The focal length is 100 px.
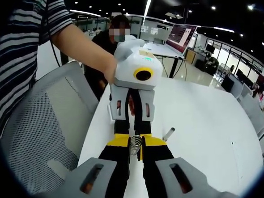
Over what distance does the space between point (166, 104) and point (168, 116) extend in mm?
63

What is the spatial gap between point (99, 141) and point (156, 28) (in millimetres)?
5724

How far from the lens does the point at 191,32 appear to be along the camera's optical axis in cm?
38.1

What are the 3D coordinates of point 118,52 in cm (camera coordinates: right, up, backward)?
(-2.2, 7.3, -13.6)

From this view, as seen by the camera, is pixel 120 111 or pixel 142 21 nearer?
pixel 120 111

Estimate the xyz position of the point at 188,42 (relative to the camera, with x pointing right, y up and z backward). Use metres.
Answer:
(0.344, 0.338, -0.417)

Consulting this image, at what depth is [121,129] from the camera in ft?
0.46

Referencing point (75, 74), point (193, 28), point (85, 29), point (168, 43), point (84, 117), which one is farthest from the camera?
point (85, 29)

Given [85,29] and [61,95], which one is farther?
[85,29]

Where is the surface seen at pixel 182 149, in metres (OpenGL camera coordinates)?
(0.148, -0.151, -0.224)

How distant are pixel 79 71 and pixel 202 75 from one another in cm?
468.7

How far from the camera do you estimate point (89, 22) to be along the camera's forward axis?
11.859 ft

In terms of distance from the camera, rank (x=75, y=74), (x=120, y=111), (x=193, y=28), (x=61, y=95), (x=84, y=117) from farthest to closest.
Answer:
(x=193, y=28) → (x=84, y=117) → (x=75, y=74) → (x=61, y=95) → (x=120, y=111)

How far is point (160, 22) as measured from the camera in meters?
3.81

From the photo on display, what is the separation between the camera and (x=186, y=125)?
29.3cm

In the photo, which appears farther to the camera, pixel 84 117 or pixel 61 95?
pixel 84 117

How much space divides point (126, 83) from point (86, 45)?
0.523ft

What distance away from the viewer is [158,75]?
0.447ft

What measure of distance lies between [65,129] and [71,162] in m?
0.10

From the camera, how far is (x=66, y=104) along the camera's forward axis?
21.7cm

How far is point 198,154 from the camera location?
0.20 metres

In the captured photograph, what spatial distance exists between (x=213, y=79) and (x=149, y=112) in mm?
5055

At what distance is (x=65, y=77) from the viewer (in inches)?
8.26
